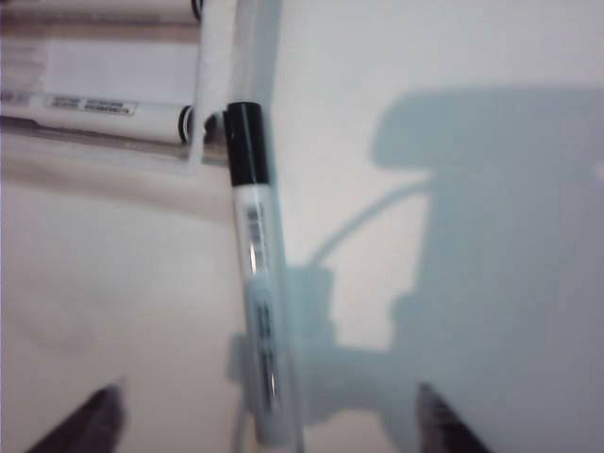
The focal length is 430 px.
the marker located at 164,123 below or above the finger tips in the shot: Above
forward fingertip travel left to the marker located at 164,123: 10 centimeters
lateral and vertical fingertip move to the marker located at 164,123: Left by 5 centimeters, up by 3 centimeters
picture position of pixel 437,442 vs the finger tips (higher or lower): Lower
